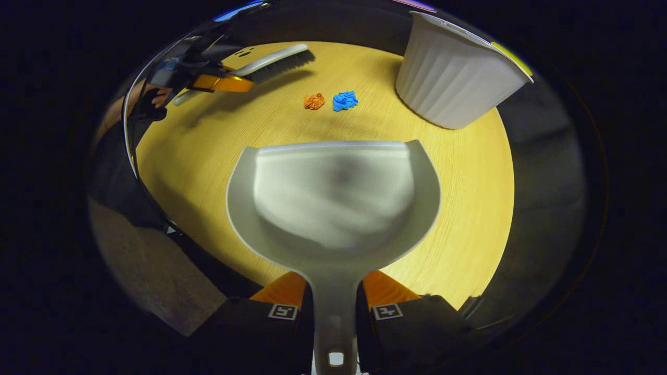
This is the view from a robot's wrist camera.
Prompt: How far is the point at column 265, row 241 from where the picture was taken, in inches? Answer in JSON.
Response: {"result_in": 5.4}

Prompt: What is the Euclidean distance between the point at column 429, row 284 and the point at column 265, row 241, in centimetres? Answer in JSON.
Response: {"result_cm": 24.4}

